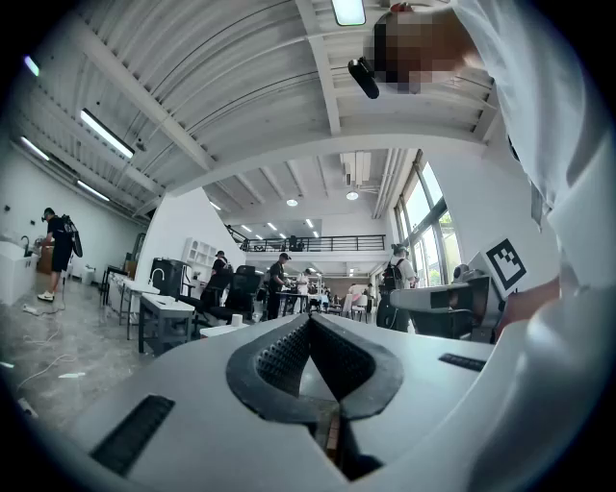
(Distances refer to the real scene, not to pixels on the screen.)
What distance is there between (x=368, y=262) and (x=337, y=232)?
7.376ft

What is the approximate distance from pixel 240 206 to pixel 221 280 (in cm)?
838.4

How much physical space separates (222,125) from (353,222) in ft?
23.04

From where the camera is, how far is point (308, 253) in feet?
24.05

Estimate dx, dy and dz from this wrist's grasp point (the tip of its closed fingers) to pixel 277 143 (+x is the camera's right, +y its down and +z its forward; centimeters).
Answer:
(-38.8, -131.7, 147.1)

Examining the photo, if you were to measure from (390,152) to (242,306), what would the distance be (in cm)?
545.0

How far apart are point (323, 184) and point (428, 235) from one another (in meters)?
5.37

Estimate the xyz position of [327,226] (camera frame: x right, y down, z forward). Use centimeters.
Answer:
(106.7, -97.2, 775.8)

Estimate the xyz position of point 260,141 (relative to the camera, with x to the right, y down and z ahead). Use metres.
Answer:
(-0.647, -1.394, 1.672)

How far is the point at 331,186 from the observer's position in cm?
724.5

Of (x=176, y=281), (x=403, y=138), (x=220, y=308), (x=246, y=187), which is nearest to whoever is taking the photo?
(x=403, y=138)

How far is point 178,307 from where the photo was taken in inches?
48.12

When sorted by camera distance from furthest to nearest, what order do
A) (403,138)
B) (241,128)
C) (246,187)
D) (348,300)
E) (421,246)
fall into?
(246,187), (421,246), (348,300), (241,128), (403,138)

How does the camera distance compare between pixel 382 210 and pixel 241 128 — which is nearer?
pixel 241 128

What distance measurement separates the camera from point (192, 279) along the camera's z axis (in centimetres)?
354.5

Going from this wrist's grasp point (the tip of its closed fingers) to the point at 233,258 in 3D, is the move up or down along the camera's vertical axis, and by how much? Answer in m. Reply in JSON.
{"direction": "down", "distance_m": 0.562}

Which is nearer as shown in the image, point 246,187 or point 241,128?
point 241,128

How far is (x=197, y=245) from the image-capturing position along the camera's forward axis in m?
3.74

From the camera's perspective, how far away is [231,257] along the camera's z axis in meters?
5.44

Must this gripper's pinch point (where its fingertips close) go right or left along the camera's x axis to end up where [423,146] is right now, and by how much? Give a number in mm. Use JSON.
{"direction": "right", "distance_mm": 1408}

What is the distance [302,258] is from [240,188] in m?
5.66

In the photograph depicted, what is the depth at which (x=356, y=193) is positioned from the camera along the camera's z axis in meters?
6.15

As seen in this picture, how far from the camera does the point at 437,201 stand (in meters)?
2.83

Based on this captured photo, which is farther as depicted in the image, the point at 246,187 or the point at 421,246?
the point at 246,187

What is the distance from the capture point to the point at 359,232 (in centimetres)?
724.4

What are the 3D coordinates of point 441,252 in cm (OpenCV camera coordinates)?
(313.2, 19.2, 269.4)

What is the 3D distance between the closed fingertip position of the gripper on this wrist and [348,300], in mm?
3510
